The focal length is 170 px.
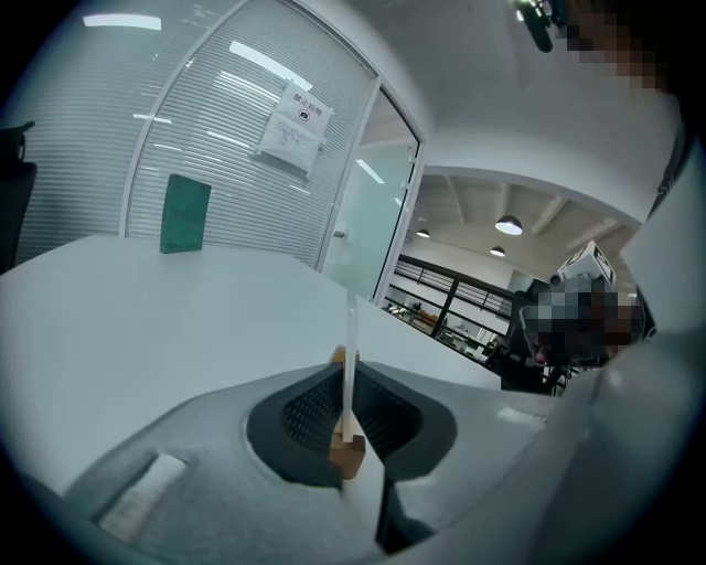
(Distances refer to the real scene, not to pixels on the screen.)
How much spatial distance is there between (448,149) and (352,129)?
1437 mm

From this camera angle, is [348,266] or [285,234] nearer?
[285,234]

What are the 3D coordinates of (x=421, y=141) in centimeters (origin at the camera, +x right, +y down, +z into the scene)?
(87.0, -167.6, 158.5)

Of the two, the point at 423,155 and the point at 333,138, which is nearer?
the point at 333,138

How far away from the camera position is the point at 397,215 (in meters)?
1.814

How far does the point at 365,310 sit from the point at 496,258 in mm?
6203

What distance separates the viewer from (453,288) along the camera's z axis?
1614mm

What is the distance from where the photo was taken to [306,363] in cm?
21.2

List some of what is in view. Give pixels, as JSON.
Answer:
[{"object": "paper notice", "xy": [297, 127]}]

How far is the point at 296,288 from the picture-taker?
47.7cm

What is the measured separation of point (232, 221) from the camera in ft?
2.296

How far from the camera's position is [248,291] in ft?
1.181

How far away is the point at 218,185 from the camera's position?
0.597 m

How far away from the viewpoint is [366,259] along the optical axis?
6.516 feet

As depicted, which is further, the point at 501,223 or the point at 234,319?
the point at 501,223

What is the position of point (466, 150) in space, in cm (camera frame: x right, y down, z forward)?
(136.5, -152.3, 142.9)

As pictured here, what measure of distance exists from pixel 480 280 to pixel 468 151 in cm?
151.5

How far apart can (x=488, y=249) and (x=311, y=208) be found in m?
5.909
